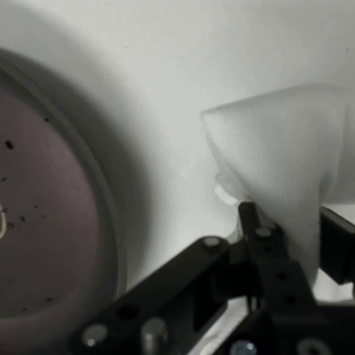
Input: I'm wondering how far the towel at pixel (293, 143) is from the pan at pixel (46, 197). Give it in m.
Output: Approximately 0.228 m
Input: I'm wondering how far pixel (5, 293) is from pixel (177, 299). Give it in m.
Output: Approximately 0.310 m
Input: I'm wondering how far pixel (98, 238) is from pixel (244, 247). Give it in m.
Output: Approximately 0.212 m
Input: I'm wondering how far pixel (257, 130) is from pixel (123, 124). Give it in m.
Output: Approximately 0.149 m
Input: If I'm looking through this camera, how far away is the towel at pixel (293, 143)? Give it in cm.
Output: Approximately 15.4 cm
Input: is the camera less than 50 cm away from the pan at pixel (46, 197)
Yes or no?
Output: Yes
